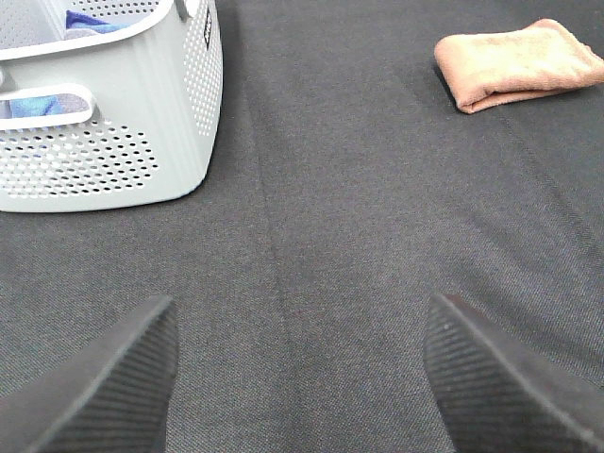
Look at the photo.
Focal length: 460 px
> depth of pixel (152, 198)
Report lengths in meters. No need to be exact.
About 0.45 m from the camera.
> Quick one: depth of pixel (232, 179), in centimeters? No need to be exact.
Somewhere near 48 cm.
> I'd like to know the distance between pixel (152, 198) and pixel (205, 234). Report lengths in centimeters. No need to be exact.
Approximately 6 cm.
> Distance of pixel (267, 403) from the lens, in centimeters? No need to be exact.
Looks like 34 cm.
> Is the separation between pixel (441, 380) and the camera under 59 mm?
no
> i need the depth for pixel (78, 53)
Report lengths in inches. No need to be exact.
I'd say 13 in.
